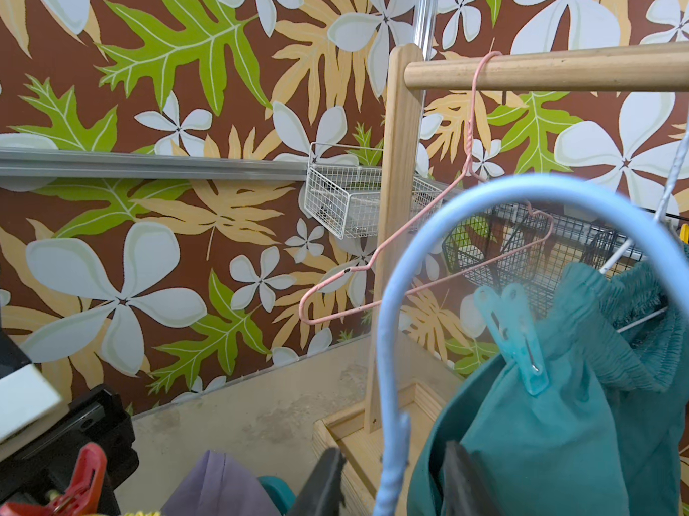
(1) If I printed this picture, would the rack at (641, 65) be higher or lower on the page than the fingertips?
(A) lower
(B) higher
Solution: (B)
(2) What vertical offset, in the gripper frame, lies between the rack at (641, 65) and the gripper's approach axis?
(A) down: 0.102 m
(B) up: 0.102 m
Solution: (B)
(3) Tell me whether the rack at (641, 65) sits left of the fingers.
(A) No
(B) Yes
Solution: (A)
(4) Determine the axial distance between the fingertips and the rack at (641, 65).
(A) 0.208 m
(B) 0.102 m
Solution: (A)
